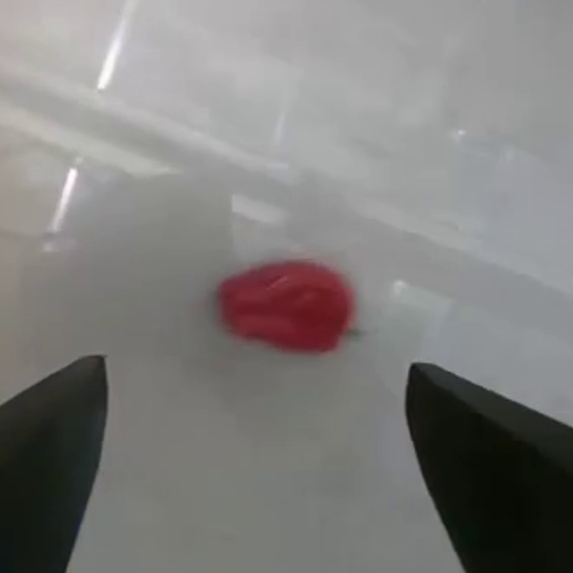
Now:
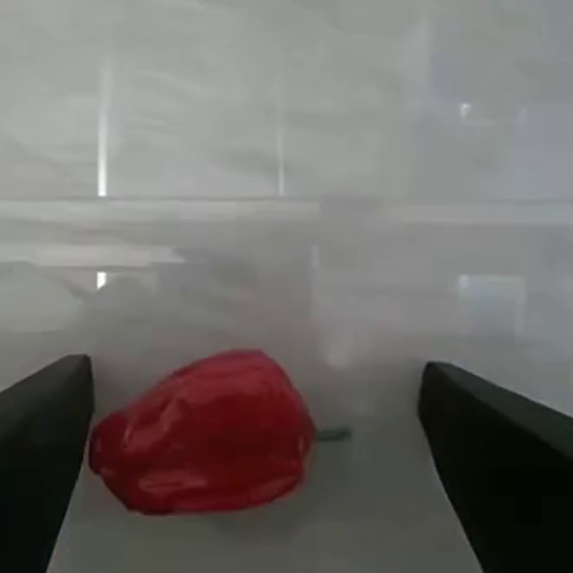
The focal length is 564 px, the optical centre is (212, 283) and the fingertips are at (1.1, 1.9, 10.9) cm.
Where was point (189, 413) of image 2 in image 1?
[293, 289]
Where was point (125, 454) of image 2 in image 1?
[240, 300]
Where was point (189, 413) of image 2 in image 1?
[293, 289]
